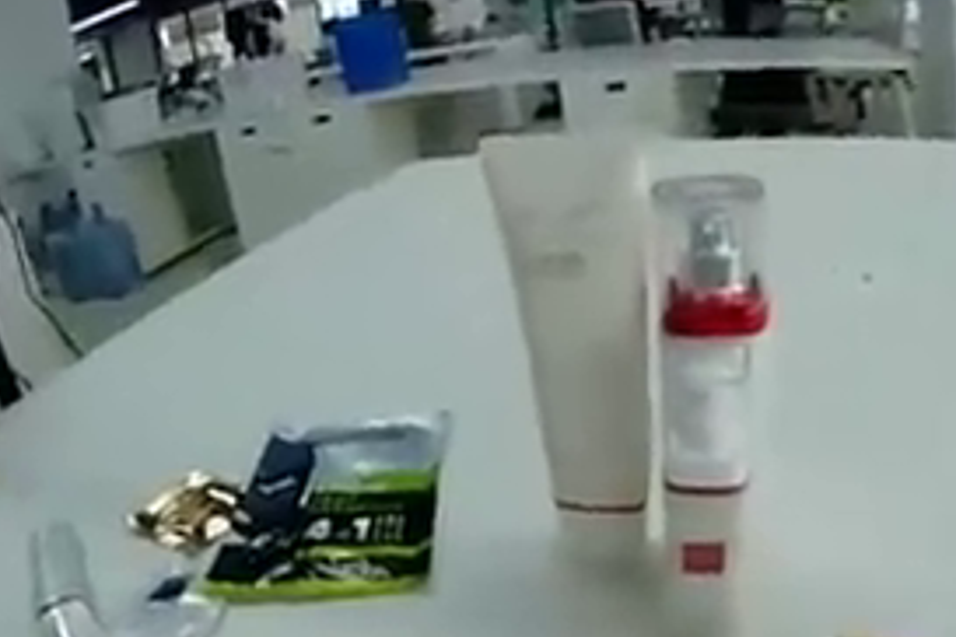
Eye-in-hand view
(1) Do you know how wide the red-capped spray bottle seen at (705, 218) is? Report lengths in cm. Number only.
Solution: 3.1
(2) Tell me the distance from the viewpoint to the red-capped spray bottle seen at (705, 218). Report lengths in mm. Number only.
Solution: 234
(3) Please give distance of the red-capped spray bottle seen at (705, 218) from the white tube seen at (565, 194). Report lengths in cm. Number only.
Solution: 4.9
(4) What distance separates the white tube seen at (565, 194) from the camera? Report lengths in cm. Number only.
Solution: 25.2
